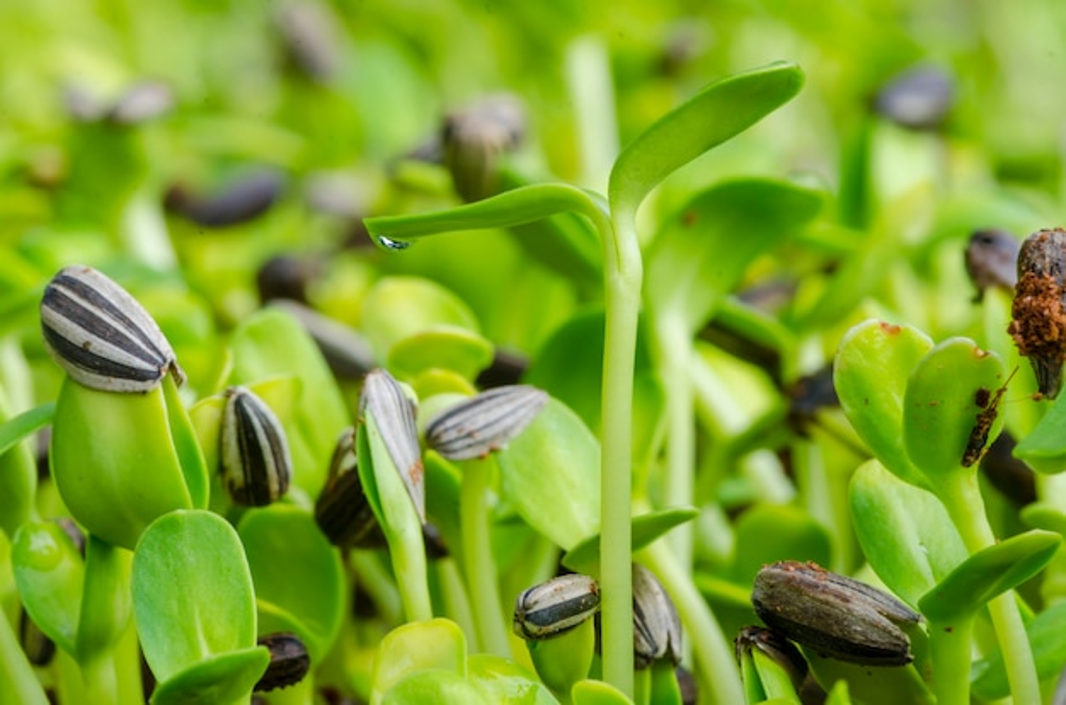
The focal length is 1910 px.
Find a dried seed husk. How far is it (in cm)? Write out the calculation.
Pixel: (833, 613)
Edge pixels: (755, 583), (910, 644)
Size in pixels = √((910 - 755)² + (644 - 583)²) = 167 px
Real size ≈ 1.2 cm
Distance = focal length · real size / size in pixels = 1910 · 1.2 / 167 = 13.7 cm
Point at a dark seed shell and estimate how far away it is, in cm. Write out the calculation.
Pixel: (103, 334)
Edge pixels: (46, 286), (179, 384)
Size in pixels = √((179 - 46)² + (384 - 286)²) = 165 px
Real size ≈ 1.2 cm
Distance = focal length · real size / size in pixels = 1910 · 1.2 / 165 = 13.9 cm
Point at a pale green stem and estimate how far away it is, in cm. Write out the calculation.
Pixel: (617, 453)
Edge pixels: (613, 685), (620, 215)
Size in pixels = √((620 - 613)² + (685 - 215)²) = 470 px
Real size ≈ 3.5 cm
Distance = focal length · real size / size in pixels = 1910 · 3.5 / 470 = 14.2 cm
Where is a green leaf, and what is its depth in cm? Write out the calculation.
Pixel: (489, 213)
Edge pixels: (370, 232), (598, 196)
Size in pixels = √((598 - 370)² + (232 - 196)²) = 231 px
Real size ≈ 1.7 cm
Distance = focal length · real size / size in pixels = 1910 · 1.7 / 231 = 14.1 cm
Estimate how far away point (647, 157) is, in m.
0.141
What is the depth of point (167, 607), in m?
0.139
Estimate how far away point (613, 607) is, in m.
0.141
